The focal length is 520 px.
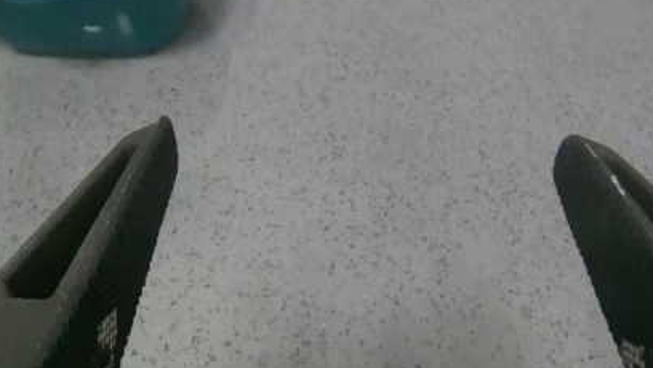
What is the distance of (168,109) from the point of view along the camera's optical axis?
389 mm

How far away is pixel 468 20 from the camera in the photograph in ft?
1.614

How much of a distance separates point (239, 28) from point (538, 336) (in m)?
0.351

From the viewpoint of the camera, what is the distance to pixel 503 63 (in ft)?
1.463

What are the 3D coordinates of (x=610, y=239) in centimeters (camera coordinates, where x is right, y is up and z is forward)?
(5.4, -1.0, 9.9)

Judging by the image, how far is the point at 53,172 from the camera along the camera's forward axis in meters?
0.344

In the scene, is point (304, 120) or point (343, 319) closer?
point (343, 319)

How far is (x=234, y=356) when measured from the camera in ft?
0.866

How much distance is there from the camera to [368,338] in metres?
0.272

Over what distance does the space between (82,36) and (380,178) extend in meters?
0.256

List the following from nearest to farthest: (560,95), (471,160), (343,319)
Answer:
1. (343,319)
2. (471,160)
3. (560,95)

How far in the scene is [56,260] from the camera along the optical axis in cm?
8.4

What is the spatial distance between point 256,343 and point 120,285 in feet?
0.626

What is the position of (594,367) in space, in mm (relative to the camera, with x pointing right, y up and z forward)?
(136, -93, 266)

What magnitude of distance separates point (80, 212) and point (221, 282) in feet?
0.682

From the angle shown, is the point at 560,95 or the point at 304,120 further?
the point at 560,95

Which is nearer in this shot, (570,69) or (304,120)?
(304,120)

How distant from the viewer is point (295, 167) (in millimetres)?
353

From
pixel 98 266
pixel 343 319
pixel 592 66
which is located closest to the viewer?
pixel 98 266

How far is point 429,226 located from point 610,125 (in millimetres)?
182

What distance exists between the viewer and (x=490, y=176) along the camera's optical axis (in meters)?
0.354

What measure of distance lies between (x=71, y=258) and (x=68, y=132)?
32.3cm

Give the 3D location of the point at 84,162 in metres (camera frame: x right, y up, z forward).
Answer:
(-0.165, 0.015, 0.350)
